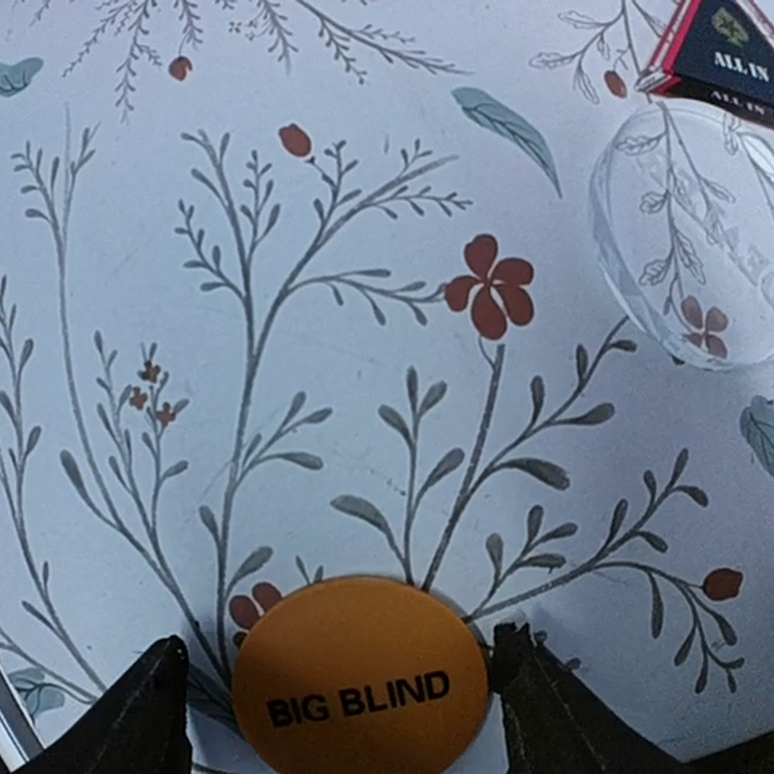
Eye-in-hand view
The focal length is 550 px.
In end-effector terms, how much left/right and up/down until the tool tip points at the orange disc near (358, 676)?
To line the gripper up with the orange disc near (358, 676), it should move 0.003 m right and 0.001 m down.
